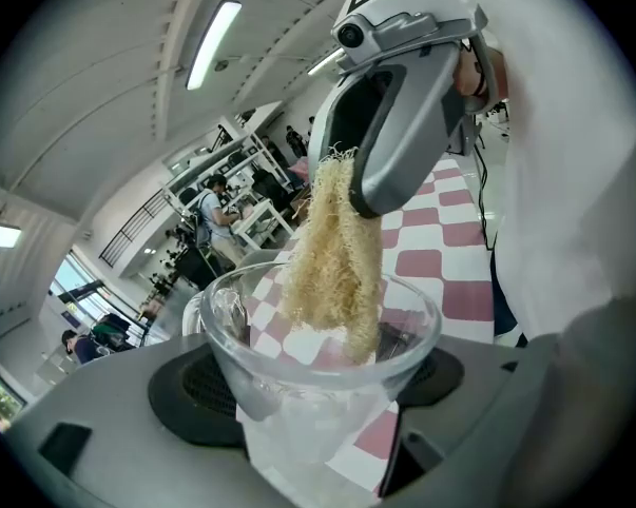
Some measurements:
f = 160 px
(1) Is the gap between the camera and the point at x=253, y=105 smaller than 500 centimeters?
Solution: yes
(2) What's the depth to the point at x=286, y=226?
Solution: 216 centimeters
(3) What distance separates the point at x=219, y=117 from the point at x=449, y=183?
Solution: 421 centimeters
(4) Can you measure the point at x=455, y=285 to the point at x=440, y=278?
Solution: 3 centimeters
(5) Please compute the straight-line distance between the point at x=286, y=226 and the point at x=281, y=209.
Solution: 84 centimeters
